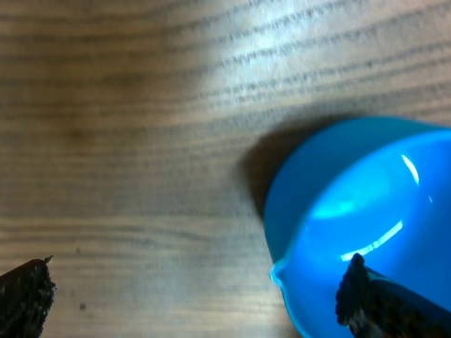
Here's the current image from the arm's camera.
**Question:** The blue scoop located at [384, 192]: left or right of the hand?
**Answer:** right

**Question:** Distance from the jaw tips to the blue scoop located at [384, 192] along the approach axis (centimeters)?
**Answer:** 4.6

